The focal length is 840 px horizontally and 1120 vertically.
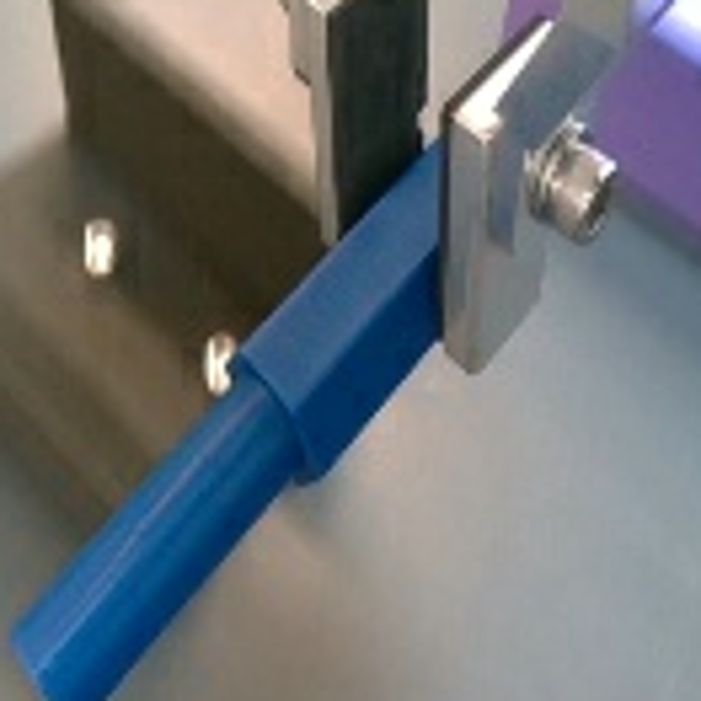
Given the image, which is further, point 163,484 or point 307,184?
point 307,184

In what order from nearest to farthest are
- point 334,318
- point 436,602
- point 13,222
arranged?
point 334,318, point 436,602, point 13,222

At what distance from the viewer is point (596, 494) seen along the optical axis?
0.793ft

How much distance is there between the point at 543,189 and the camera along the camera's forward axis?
0.412 ft

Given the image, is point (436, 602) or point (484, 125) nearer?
point (484, 125)

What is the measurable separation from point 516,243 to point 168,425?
127 mm

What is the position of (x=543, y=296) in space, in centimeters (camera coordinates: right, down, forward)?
(6.5, -1.3, 28.1)

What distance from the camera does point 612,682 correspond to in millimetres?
212

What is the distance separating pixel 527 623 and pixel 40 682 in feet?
0.444

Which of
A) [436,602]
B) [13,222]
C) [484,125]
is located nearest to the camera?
[484,125]

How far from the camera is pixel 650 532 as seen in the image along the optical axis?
0.777 feet

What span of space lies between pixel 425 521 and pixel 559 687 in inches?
1.94

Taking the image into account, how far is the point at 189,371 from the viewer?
0.241 m

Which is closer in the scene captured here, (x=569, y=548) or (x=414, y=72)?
(x=414, y=72)

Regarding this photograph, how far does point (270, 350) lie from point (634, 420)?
6.13 inches

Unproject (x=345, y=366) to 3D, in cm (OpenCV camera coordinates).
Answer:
(-0.1, 0.2, 14.0)

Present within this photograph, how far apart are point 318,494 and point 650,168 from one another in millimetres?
153

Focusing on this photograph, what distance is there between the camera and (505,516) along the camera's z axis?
23.5 centimetres

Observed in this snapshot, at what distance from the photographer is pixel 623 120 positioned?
29.5 cm

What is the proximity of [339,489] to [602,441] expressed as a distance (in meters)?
0.082

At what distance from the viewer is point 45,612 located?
12.6 centimetres

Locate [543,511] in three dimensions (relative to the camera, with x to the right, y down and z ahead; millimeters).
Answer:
(56, 35, 237)

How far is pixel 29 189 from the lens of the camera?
27.1 centimetres
